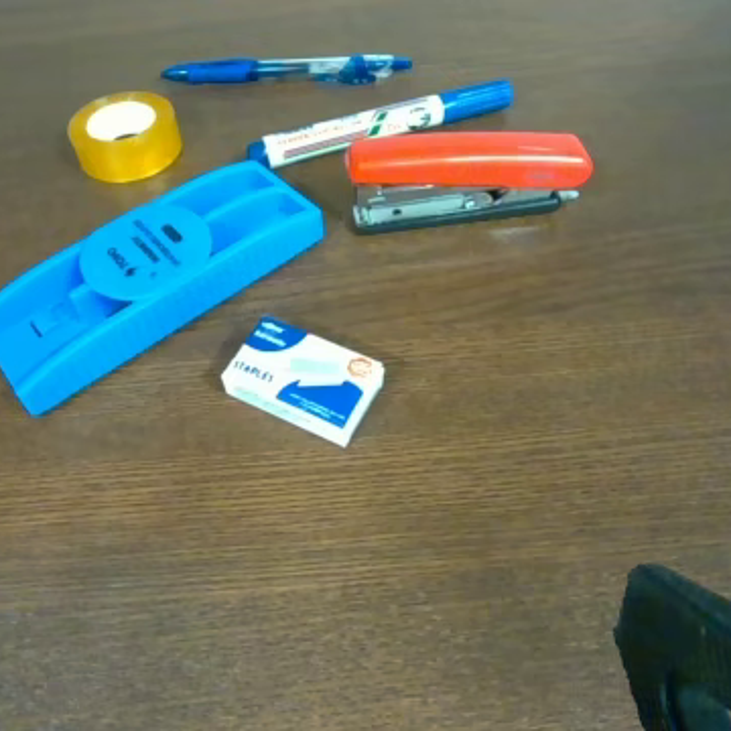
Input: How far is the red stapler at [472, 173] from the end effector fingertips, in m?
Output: The separation between the fingertips and the red stapler at [472, 173] measures 0.222 meters.
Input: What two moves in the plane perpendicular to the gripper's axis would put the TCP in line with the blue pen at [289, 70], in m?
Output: Aligning the claw with the blue pen at [289, 70] in the gripper's frame takes 0.011 meters left and 0.059 meters up.
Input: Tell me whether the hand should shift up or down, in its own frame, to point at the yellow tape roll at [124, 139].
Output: To aim directly at the yellow tape roll at [124, 139], the end effector must shift, in its own frame, up.
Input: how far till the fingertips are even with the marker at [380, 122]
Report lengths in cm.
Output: Depth-wise, along the approach, the marker at [380, 122] lies in front of the fingers by 27.5 centimeters.
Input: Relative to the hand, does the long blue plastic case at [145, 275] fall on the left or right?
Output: Aligning the TCP with the long blue plastic case at [145, 275] requires a shift to the left.
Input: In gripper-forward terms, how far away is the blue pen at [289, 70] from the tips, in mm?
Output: Along the tool axis, the blue pen at [289, 70] sits beyond the tool tip by 341 millimeters.
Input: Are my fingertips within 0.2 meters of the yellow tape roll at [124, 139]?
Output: No
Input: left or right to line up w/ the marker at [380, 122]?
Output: Measured against the claw, the marker at [380, 122] lies right.
